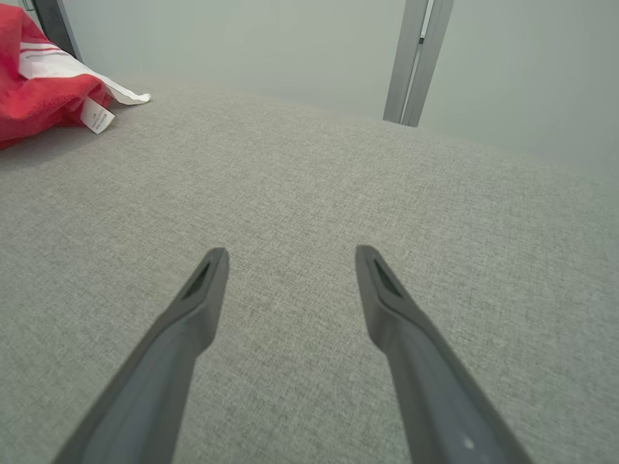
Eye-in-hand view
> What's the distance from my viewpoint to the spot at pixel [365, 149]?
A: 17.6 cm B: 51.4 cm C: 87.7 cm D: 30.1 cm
D
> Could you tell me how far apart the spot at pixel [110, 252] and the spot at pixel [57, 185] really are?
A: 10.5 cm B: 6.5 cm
A
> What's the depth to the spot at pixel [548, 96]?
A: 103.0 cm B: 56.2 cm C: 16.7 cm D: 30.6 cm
B
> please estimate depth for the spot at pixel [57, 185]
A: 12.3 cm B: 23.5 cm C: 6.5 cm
B
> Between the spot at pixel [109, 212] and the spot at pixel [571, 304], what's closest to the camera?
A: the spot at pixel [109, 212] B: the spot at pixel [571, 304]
B
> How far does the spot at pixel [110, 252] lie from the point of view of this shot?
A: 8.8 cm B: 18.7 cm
B
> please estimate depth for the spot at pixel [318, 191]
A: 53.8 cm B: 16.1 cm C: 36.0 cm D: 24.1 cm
D
